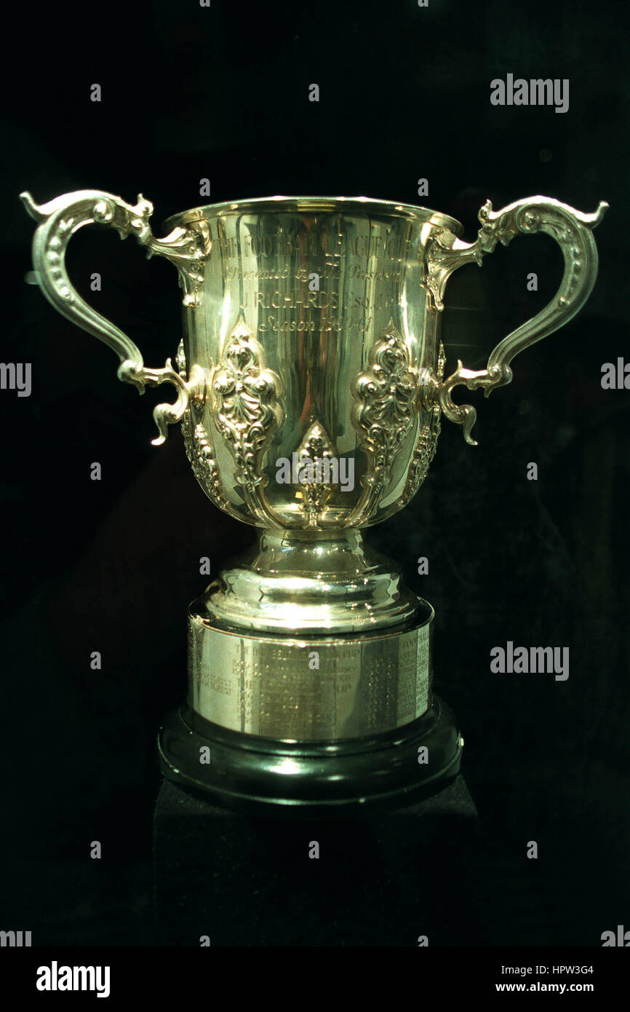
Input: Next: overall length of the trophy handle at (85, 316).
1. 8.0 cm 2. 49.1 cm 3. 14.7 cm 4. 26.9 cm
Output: 3
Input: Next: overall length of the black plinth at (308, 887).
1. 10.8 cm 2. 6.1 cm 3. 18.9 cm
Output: 3
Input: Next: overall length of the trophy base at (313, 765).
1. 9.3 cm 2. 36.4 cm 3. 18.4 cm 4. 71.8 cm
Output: 3
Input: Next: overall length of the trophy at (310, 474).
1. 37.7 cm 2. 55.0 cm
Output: 1
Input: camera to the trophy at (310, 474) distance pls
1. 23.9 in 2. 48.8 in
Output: 1
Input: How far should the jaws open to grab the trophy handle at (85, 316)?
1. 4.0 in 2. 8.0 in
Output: 1
